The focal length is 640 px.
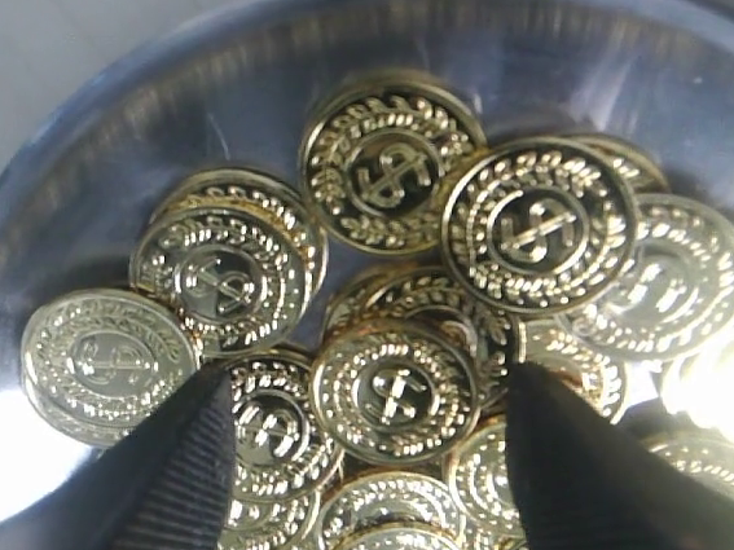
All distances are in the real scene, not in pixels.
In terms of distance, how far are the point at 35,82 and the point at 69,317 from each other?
46mm

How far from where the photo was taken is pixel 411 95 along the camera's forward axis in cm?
10.9

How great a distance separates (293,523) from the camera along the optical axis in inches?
5.81

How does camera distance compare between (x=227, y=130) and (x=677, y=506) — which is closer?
(x=677, y=506)

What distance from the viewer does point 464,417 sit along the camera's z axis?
0.431 ft

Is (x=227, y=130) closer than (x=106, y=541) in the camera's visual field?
No

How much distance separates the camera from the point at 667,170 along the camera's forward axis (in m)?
0.11

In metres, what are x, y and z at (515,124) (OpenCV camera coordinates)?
(0.026, -0.026, 0.111)

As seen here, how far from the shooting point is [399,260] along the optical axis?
122mm

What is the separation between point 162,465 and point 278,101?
2.45 inches

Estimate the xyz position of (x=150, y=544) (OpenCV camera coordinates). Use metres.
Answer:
(-0.027, 0.034, 0.082)

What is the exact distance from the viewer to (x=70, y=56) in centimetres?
11.6

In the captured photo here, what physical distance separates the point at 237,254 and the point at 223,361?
0.02 m

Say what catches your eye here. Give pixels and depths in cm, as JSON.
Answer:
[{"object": "plate", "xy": [95, 171], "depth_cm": 11.7}]

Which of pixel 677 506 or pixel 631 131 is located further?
pixel 631 131

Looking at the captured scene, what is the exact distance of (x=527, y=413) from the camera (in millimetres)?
110

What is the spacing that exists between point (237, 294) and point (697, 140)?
8.8 centimetres

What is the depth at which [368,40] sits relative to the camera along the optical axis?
0.345ft
